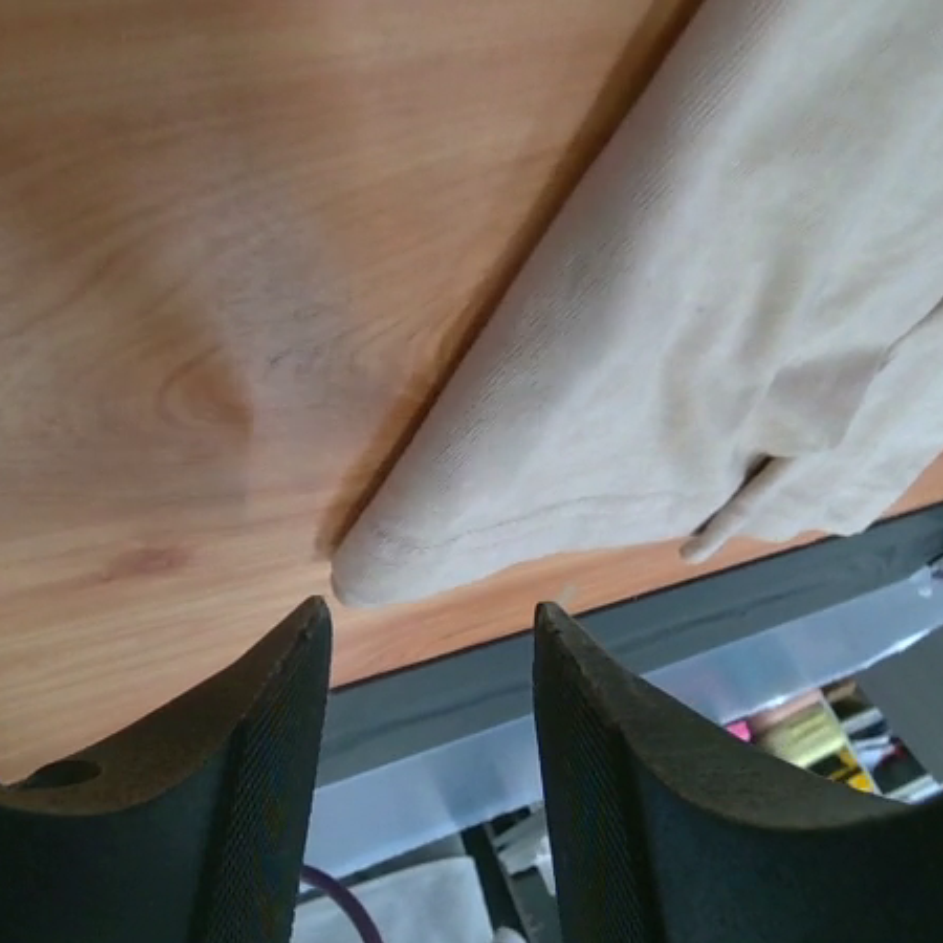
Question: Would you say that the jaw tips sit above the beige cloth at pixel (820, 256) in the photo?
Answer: No.

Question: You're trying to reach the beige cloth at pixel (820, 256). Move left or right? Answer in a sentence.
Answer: From the hand's current position, the beige cloth at pixel (820, 256) is to the right.

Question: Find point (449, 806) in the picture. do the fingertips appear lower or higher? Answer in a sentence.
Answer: In the picture, the fingertips appear higher than point (449, 806).

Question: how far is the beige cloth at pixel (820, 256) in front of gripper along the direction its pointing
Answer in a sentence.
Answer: Counting only the direction the gripper points, the beige cloth at pixel (820, 256) is ahead of the jaw tips by 4.9 cm.

